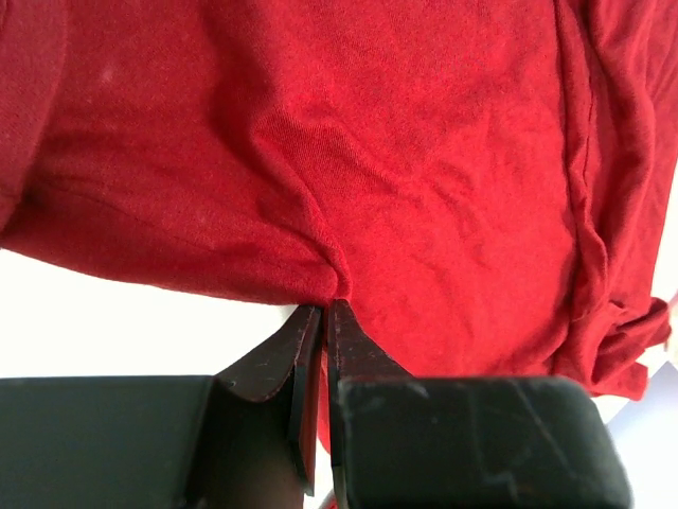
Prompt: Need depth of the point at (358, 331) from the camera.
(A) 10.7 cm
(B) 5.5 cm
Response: A

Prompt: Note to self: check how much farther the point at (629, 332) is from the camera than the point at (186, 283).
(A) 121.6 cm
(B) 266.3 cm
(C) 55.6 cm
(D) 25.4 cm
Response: D

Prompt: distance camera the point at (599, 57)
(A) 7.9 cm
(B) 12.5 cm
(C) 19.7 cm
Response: C

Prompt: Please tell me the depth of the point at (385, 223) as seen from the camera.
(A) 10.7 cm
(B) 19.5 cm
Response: B

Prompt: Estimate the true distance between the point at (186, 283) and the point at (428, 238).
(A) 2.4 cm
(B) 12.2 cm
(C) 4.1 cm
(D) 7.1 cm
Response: B

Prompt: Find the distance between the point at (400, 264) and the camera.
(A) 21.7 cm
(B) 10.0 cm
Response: A

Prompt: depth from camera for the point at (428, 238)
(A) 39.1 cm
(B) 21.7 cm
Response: B

